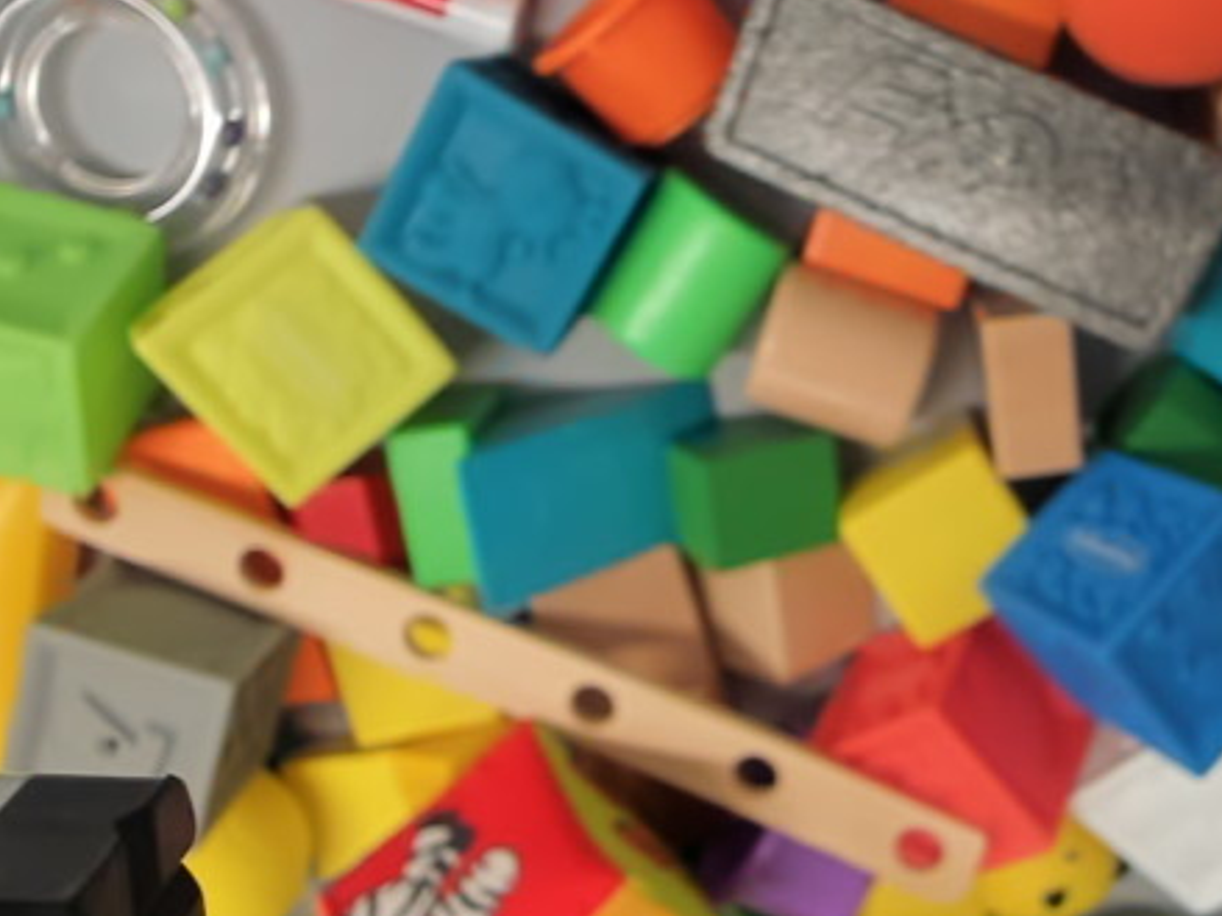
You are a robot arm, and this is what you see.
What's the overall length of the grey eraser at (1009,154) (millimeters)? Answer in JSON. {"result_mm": 129}
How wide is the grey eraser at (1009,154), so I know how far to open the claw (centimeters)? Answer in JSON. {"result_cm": 5.0}
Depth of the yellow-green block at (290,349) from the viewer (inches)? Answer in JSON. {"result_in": 14.3}
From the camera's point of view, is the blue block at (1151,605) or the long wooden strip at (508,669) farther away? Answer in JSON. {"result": "long wooden strip"}
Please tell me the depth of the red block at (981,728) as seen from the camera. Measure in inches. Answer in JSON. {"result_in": 15.4}
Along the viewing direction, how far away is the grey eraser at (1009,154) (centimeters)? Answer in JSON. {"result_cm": 34.9}
